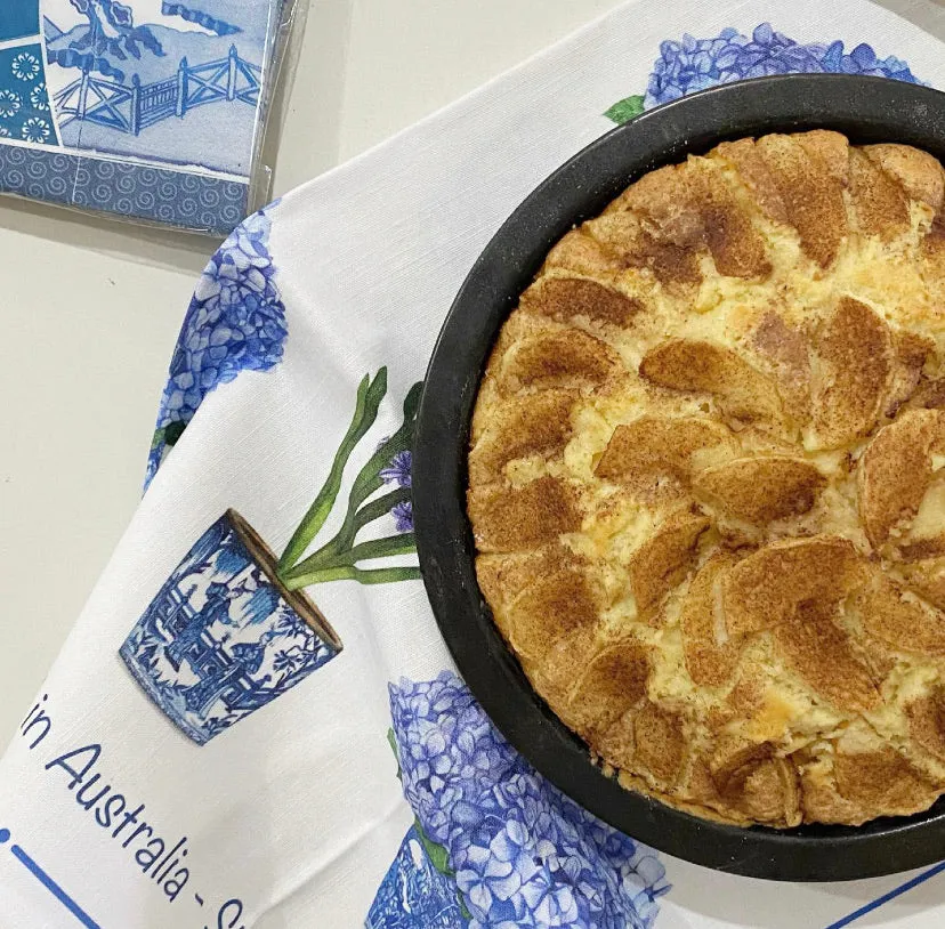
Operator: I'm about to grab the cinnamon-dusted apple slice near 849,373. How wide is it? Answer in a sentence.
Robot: Measured across, the cinnamon-dusted apple slice near 849,373 comes to 3 centimeters.
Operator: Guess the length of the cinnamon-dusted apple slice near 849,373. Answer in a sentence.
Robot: Tip to tip, the cinnamon-dusted apple slice near 849,373 measures about 5 centimeters.
